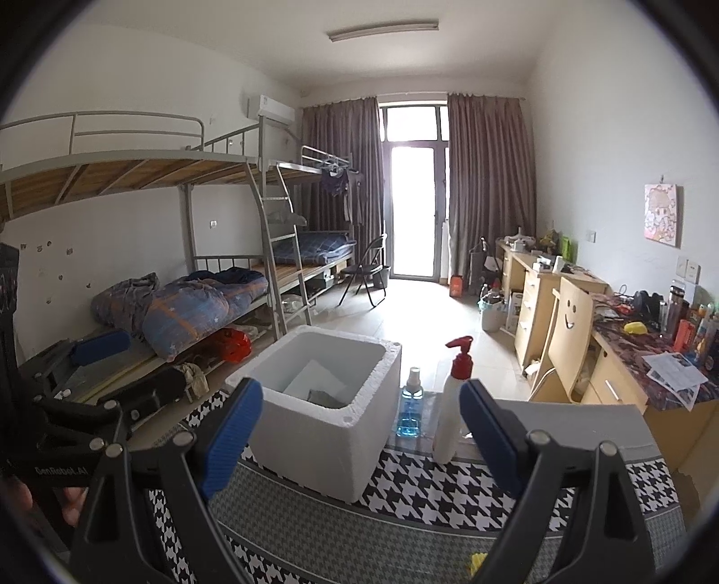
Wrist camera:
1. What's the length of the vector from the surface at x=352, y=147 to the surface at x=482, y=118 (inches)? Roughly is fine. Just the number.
73
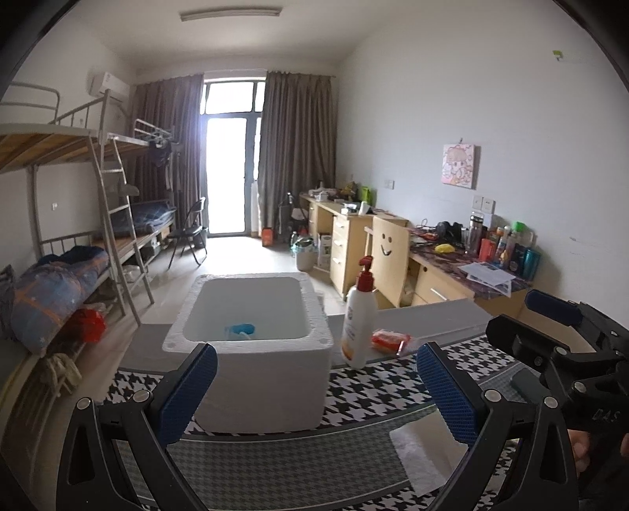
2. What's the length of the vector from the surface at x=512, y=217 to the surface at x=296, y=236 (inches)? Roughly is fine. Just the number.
92
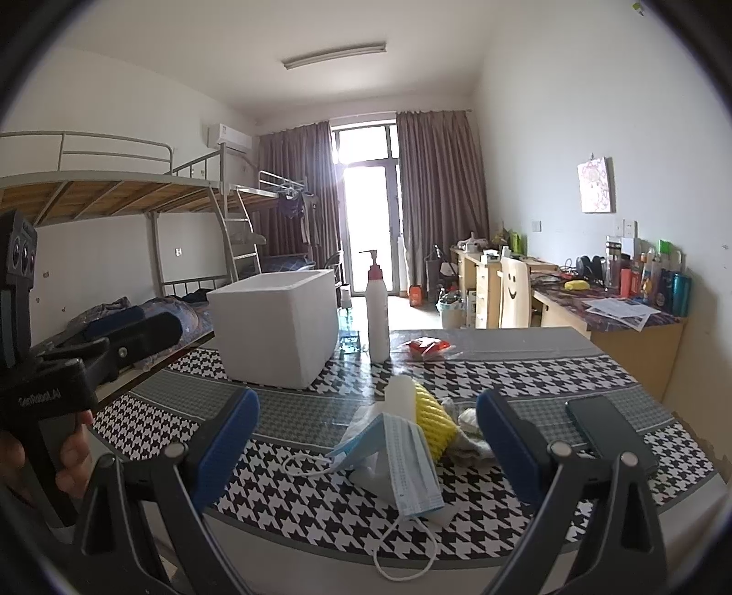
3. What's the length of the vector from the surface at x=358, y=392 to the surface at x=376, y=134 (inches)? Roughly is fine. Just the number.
165
